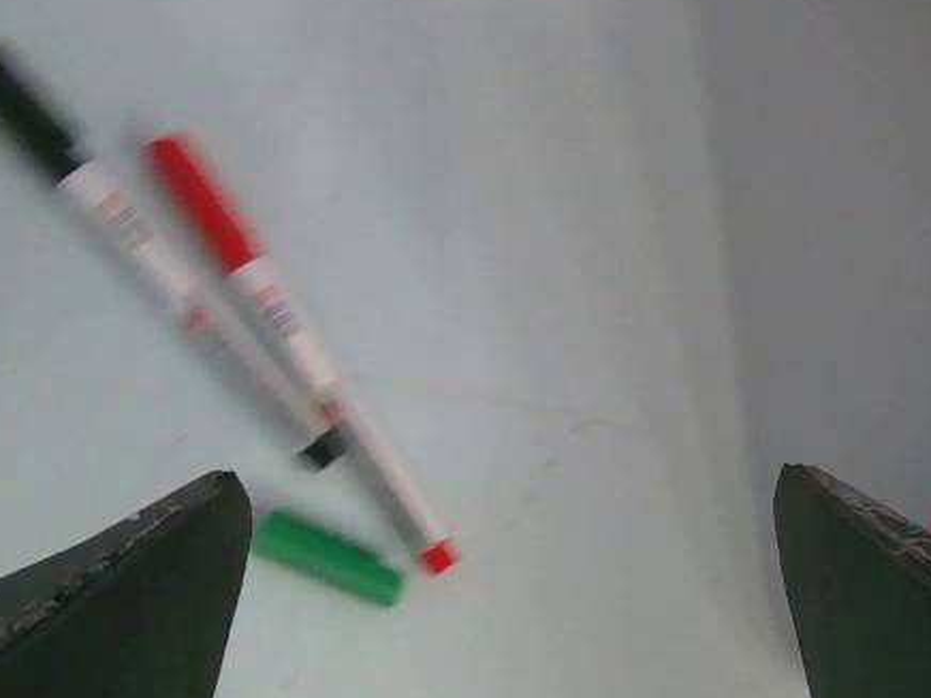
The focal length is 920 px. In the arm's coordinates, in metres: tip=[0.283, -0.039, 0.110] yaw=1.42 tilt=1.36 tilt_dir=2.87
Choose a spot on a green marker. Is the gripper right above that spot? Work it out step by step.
Green marker: at (295, 543)
Where the gripper would land: (299, 616)
Offset right in the image ≈ -0.006 m
Offset up in the image ≈ 0.016 m
Image right, in the arm's axes = (cos(yaw), sin(yaw)) = (cos(1.42), sin(1.42)) = (0.150, 0.989)
Image up, in the arm's axes = (-sin(yaw), cos(yaw)) = (-0.989, 0.150)
Move = offset right × image right + offset up × image up = -0.006 × (0.150, 0.989) + 0.016 × (-0.989, 0.150) = (-0.017, -0.004) m
Target = tip + move = (0.283, -0.039) + (-0.017, -0.004) = (0.266, -0.043) m
Length of the move = √((-0.017)² + (-0.004)²) = 0.017 m
Lined up (within 0.02 m)? 0.017 < 0.02, so yes
